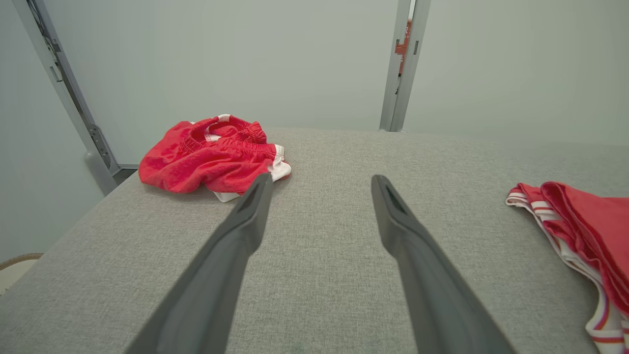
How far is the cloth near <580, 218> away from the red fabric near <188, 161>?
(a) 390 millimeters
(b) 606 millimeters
(a)
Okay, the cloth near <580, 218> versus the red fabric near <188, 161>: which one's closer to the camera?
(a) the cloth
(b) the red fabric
(a)
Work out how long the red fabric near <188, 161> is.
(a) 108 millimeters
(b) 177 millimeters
(b)
